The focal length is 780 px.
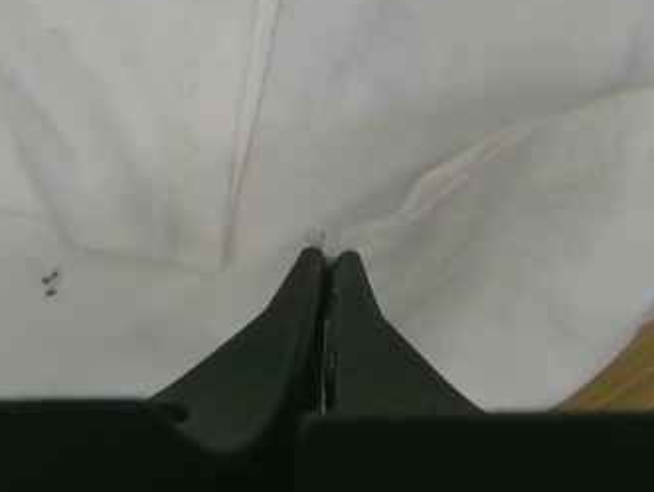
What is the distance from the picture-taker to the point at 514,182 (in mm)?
223

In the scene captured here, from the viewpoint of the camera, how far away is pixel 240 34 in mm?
230

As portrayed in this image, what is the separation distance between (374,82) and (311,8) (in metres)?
0.029

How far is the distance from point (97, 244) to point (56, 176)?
2.4 centimetres

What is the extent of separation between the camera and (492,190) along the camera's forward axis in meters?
0.223

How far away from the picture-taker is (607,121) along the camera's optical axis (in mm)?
220

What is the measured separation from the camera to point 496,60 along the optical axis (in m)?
0.231

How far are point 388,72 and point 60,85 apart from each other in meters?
0.100

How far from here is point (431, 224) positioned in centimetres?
22.2

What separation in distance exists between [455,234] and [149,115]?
0.326ft

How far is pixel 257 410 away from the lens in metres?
0.079

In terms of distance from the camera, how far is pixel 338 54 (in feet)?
0.761

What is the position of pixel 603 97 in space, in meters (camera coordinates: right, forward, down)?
(0.084, 0.227, -0.045)

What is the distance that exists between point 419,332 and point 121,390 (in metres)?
0.099

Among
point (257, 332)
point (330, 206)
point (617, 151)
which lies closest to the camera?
point (257, 332)

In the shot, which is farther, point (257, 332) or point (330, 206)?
point (330, 206)

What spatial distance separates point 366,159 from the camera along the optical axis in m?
0.239

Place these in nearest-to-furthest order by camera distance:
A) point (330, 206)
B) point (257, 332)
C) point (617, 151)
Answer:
point (257, 332)
point (617, 151)
point (330, 206)

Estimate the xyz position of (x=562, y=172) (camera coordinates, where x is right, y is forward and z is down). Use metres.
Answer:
(0.069, 0.222, -0.021)

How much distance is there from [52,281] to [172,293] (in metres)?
0.038

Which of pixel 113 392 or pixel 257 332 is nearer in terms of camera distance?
pixel 257 332

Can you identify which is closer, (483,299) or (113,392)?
(483,299)

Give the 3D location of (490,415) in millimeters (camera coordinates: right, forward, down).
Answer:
(7, 35, 7)
